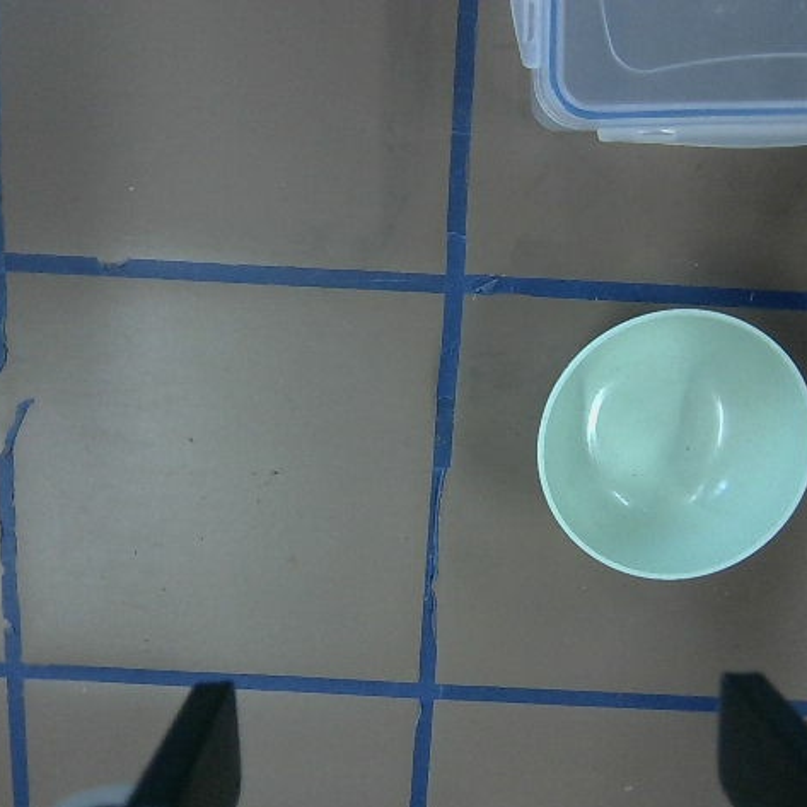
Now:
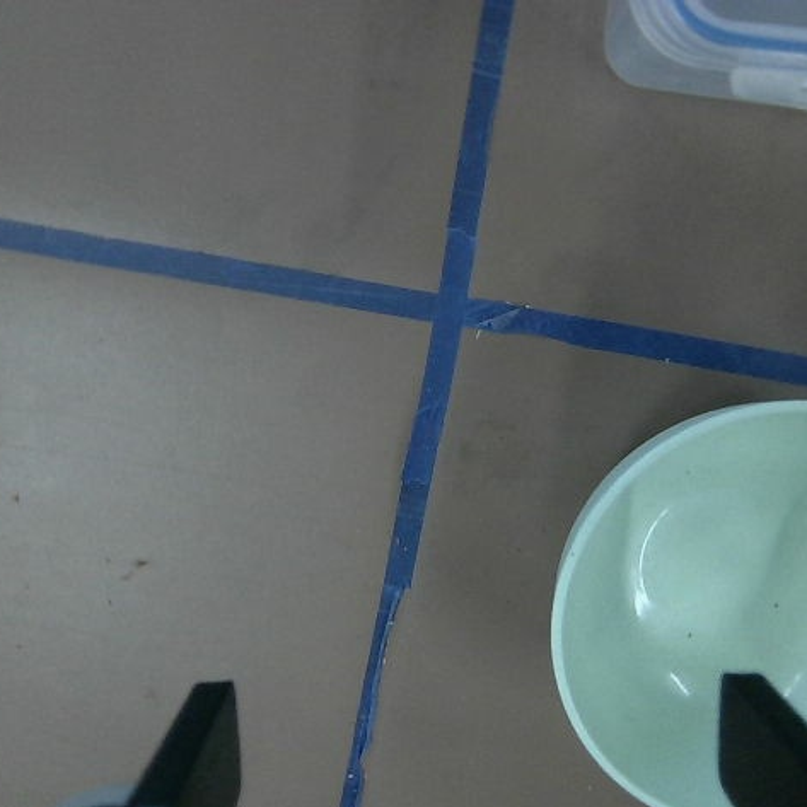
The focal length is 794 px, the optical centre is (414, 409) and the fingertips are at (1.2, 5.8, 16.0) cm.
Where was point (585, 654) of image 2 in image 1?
[565, 489]
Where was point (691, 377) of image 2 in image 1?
[613, 308]
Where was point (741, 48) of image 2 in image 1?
[599, 119]
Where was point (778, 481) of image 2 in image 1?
[675, 366]
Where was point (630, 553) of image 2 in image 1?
[587, 424]
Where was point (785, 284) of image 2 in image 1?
[665, 241]
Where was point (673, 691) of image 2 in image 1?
[625, 510]
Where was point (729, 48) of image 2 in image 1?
[592, 120]
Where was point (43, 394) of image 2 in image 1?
[201, 370]
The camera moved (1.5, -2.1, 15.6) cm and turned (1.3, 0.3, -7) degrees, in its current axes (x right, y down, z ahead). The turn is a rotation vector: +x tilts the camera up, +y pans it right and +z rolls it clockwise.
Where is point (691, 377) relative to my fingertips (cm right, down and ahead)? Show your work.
Same point in image 1: (613, 308)
Lens distortion: small
Corrected for the turn = (613, 308) rotated by (-1.3, -0.3, 7) degrees = (618, 351)
Disparity in x = 618 - 691 = -73 px
Pixels from centre = 618 - 414 = 204 px
Depth = (focal length * move right - pixels from centre * move ahead) / disparity = (794 * 1.5 - 204 * 15.6) / (-73) = (1191 - 3182.4) / (-73) = -1991.4 / (-73) = 27.3 cm
Right of the camera = (x - centre x) * depth / focal length = (691 - 414) * 27.3 / 794 = 9.5 cm
Down from the camera = (y - centre y) * depth / focal length = (377 - 409) * 27.3 / 794 = -1.1 cm
From the fingertips = (right, down, depth) - fingertips = (9.5, -1.1, 27.3) - (1.2, 5.8, 16.0) = (8.3, -6.9, 11.3) cm
Between the fingers? no
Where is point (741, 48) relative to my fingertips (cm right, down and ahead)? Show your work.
Same point in image 1: (599, 119)
Lens distortion: small
Corrected for the turn = (599, 119) rotated by (-1.3, -0.3, 7) degrees = (626, 164)
Disparity in y = 164 - 48 = 116 px
Pixels from centre = 164 - 409 = -245 px
Depth = (focal length * move down - pixels from centre * move ahead) / disparity = (794 * (-2.1) - (-245) * 15.6) / 116 = (-1667.4 - (-3822)) / 116 = 2154.6 / 116 = 18.6 cm
Right of the camera = (x - centre x) * depth / focal length = (741 - 414) * 18.6 / 794 = 7.7 cm
Down from the camera = (y - centre y) * depth / focal length = (48 - 409) * 18.6 / 794 = -8.5 cm
From the fingertips = (right, down, depth) - fingertips = (7.7, -8.5, 18.6) - (1.2, 5.8, 16.0) = (6.5, -14.3, 2.6) cm
Between the fingers? no
